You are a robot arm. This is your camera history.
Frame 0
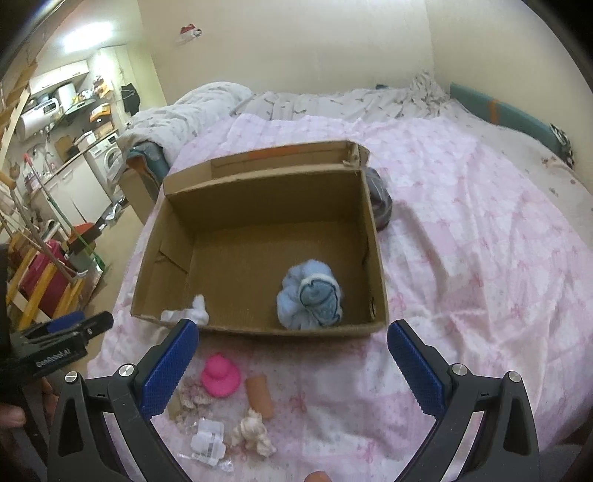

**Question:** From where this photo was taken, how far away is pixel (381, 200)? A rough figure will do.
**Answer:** About 33 cm

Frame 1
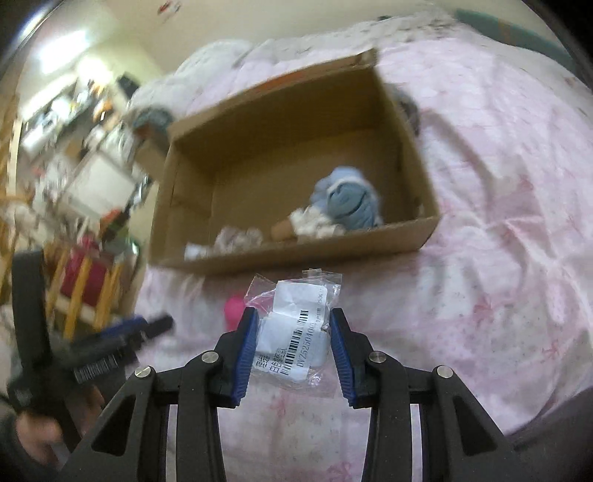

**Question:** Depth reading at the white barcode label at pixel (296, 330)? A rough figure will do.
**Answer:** About 12 cm

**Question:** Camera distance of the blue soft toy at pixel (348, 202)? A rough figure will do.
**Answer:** About 19 cm

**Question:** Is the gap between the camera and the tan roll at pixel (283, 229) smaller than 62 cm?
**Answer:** Yep

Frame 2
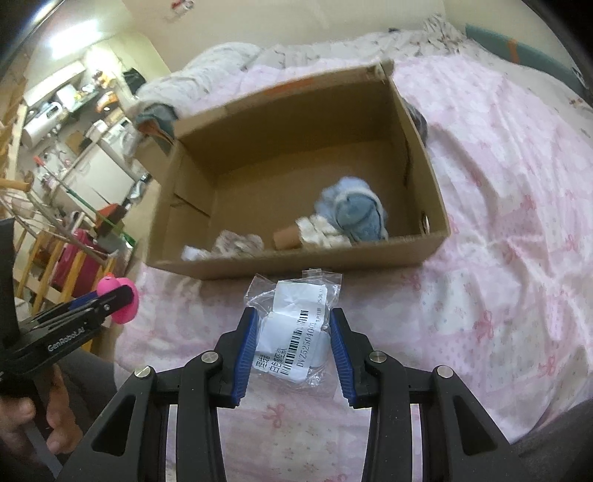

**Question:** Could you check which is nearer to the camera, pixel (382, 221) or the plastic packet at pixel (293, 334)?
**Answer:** The plastic packet at pixel (293, 334)

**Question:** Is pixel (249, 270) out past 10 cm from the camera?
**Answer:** Yep

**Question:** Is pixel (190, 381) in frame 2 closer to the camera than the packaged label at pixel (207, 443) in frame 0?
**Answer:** Yep

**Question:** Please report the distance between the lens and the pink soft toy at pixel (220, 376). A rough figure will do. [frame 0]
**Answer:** About 22 cm

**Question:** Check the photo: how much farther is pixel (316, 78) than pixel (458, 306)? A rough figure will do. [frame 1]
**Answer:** About 4 cm

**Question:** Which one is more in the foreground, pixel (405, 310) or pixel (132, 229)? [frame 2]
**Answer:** Pixel (405, 310)

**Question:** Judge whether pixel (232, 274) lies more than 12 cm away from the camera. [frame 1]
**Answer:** Yep

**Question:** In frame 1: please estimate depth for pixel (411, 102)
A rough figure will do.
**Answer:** About 24 cm

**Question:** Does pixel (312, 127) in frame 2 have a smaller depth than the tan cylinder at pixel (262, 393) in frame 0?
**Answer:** Nope

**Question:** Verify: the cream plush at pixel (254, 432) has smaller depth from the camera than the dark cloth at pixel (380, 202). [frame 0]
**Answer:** Yep

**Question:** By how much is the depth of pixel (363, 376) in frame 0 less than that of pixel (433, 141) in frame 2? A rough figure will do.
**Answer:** 7 cm

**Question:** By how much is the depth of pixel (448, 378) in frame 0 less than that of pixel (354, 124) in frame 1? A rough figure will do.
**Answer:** 20 cm

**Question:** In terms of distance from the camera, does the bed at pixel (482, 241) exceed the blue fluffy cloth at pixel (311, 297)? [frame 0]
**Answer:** Yep

